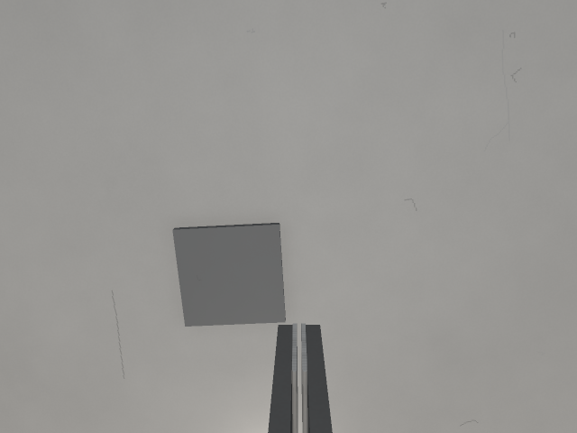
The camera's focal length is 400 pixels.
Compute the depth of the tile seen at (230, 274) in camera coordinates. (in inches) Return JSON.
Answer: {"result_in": 7.3}
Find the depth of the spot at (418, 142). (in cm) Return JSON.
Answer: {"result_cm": 17.2}
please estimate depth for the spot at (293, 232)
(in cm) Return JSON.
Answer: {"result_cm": 18.3}
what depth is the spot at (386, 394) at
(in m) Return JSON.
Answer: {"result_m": 0.202}
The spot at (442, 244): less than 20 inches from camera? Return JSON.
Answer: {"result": true}
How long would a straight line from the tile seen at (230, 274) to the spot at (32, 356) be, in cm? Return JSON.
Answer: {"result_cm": 11.2}
